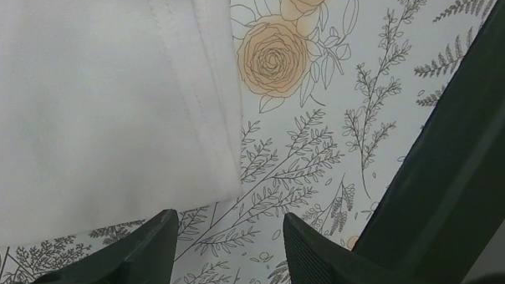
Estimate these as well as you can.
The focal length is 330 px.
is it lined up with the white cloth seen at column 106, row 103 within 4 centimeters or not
no
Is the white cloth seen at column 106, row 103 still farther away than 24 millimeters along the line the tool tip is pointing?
yes
